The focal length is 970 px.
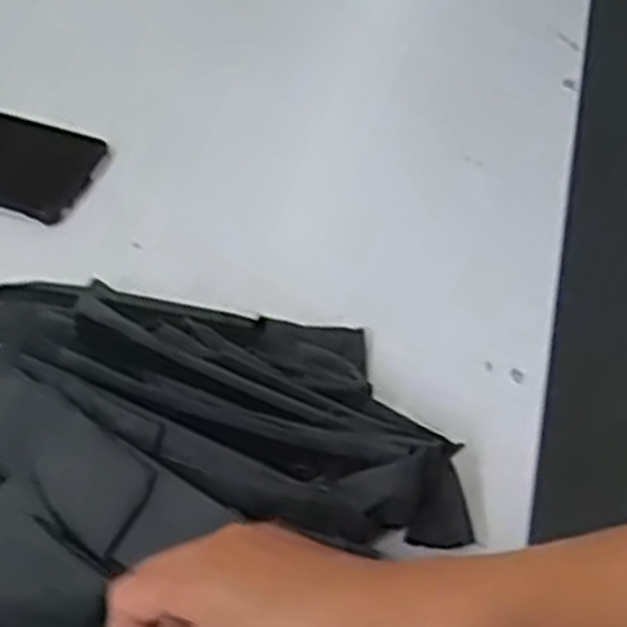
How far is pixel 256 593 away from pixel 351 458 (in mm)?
120

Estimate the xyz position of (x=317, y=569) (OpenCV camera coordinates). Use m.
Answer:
(0.001, 0.094, 0.351)

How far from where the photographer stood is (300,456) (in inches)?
18.12

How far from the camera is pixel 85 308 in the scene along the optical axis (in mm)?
462

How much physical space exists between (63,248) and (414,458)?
0.920 feet

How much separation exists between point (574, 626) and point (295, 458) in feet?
0.537

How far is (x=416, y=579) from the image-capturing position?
1.144 ft

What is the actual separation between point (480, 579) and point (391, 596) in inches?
1.32

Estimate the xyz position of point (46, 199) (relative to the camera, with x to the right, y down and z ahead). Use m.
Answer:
(-0.174, -0.074, 0.648)

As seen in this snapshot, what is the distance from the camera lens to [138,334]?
462mm

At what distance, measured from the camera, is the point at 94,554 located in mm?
435

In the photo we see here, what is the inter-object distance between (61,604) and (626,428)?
1306 mm

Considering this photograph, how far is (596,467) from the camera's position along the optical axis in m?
1.612

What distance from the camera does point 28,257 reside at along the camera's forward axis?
60.2cm

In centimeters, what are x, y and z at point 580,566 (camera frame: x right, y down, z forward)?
(9.8, 9.3, 34.8)

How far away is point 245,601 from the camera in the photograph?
346mm

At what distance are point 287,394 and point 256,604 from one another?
0.134m

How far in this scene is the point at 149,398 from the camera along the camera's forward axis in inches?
18.72
